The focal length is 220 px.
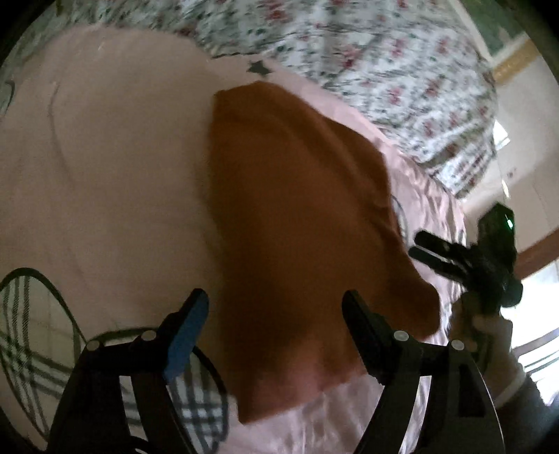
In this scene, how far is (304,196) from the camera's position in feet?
0.58

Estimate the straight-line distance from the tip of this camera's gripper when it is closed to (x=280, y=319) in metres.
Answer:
0.02

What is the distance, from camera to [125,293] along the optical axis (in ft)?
0.37

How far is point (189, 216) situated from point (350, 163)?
173 millimetres

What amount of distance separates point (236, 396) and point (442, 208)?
65.0 centimetres

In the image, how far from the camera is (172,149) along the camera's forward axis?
0.16m

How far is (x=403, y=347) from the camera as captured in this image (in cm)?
6.1

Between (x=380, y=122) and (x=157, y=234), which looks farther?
(x=380, y=122)

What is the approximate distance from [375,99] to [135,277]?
0.47m

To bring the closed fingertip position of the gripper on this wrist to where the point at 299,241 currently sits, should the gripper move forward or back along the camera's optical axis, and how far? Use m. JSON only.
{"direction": "forward", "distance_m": 0.031}

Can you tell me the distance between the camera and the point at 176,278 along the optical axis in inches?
5.22

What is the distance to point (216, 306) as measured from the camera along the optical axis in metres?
0.14

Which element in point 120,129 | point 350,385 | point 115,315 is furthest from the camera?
point 350,385

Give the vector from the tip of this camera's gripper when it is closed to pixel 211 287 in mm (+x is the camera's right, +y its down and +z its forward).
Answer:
(-45, 3, 13)

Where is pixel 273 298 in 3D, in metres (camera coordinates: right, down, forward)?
(-0.001, 0.044, 0.142)

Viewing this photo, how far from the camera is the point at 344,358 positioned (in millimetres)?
144

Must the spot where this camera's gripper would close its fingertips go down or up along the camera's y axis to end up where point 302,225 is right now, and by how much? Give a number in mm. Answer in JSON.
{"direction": "up", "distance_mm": 41}

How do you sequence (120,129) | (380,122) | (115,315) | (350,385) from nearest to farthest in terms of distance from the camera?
1. (115,315)
2. (120,129)
3. (350,385)
4. (380,122)

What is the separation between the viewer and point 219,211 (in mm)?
162

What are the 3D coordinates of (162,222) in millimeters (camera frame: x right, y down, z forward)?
(-81, -8, 139)

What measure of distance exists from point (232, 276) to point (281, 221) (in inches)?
2.14

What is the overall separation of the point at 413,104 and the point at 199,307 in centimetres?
53.4

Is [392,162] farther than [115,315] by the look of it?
Yes

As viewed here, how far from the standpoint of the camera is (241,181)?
163 millimetres

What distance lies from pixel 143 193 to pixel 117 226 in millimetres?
32

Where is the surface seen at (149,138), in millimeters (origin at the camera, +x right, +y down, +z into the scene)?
(-108, -81, 148)
